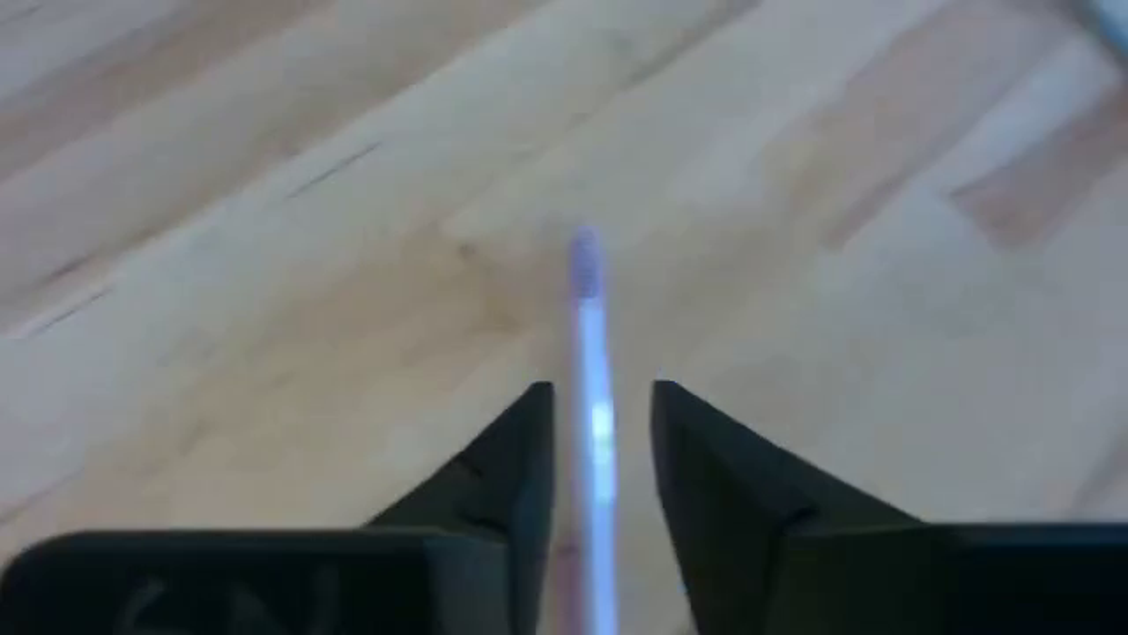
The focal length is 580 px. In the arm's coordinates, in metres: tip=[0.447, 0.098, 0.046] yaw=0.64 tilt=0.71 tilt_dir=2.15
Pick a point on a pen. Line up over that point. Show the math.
Pen: at (591, 353)
Going straight down, the gripper lands at: (588, 448)
Offset right in the image ≈ 0.001 m
Offset up in the image ≈ 0.028 m
Image right, in the arm's axes = (cos(yaw), sin(yaw)) = (cos(0.64), sin(0.64)) = (0.802, 0.597)
Image up, in the arm's axes = (-sin(yaw), cos(yaw)) = (-0.597, 0.802)
Move = offset right · image right + offset up · image up = 0.001 · (0.802, 0.597) + 0.028 · (-0.597, 0.802) = (-0.016, 0.023) m
Target = tip + move = (0.447, 0.098) + (-0.016, 0.023) = (0.431, 0.121) m
Distance to move = √((-0.016)² + 0.023²) = 0.028 m
Lined up before the move (within 0.02 m)? 0.028 ≥ 0.02, so no
